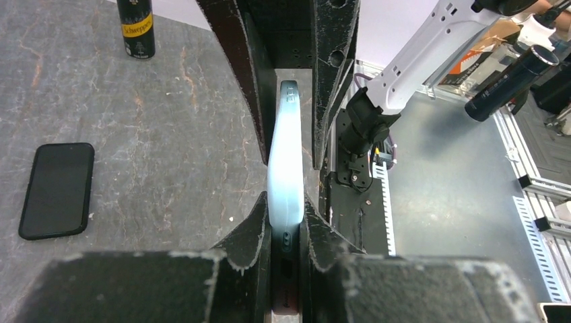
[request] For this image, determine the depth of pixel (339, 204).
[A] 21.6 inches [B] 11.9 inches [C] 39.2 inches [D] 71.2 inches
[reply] A
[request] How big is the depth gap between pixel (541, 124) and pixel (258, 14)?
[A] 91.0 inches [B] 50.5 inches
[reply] A
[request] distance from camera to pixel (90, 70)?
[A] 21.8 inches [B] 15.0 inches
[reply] A
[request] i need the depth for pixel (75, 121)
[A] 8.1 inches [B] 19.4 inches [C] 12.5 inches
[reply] B
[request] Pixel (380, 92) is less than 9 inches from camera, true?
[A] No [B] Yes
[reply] A
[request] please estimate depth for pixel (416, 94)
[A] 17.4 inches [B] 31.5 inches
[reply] B
